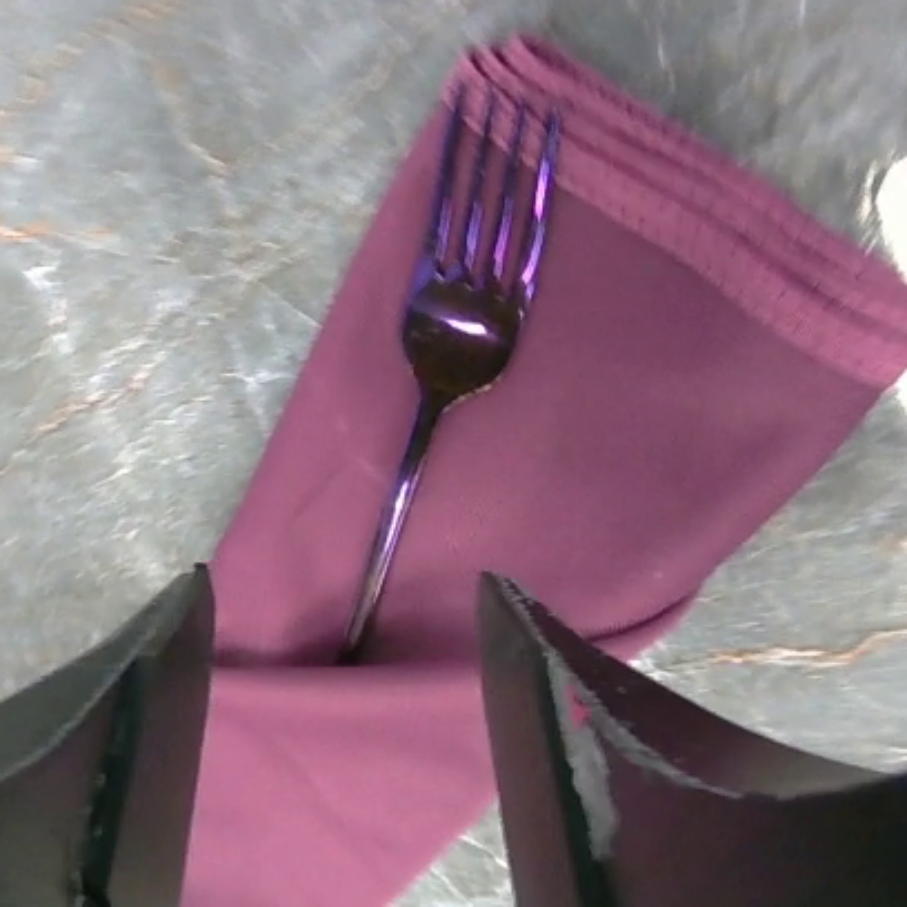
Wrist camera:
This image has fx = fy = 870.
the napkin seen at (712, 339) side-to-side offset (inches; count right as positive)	2.6
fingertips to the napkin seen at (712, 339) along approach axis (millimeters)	40
